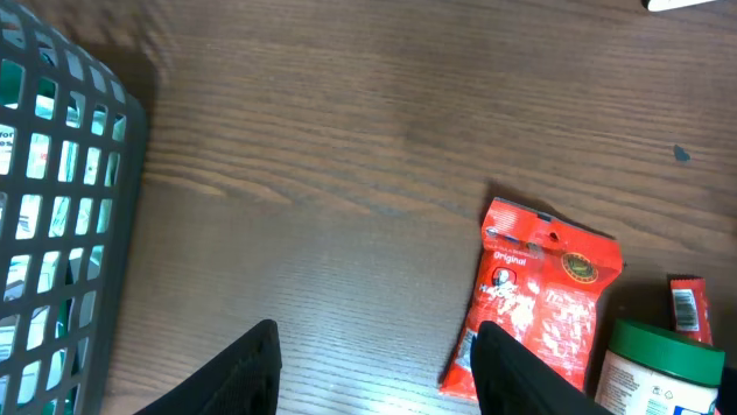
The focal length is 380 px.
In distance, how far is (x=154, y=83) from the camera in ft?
1.147

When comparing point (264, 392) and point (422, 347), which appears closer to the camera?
point (264, 392)

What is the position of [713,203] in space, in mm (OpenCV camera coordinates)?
(289, -3, 312)

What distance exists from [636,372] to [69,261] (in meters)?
0.415

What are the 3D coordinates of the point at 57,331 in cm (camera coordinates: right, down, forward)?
(-21.9, 8.8, 26.7)

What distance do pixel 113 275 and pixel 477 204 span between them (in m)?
0.322

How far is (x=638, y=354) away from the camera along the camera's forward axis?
0.264 m

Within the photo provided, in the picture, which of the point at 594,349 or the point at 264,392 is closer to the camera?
the point at 264,392

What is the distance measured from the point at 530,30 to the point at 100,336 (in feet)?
1.495

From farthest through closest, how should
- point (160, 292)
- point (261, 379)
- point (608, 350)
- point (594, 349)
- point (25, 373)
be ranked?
point (160, 292) > point (594, 349) > point (608, 350) > point (25, 373) > point (261, 379)

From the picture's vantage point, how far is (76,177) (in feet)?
0.865

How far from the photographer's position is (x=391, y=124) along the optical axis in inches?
13.10

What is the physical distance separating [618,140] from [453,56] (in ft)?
0.522

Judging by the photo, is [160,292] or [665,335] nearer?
[665,335]

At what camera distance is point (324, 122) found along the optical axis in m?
0.337

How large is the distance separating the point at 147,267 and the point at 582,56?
0.429 meters

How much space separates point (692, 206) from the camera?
1.025 ft

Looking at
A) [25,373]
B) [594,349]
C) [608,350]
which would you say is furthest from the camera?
[594,349]

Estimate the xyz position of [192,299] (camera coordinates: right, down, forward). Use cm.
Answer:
(-15.7, 8.2, 33.9)

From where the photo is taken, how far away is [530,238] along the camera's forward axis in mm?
301

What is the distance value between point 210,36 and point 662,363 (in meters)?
0.446

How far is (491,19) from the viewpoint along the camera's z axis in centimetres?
33.1

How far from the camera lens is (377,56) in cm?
33.6
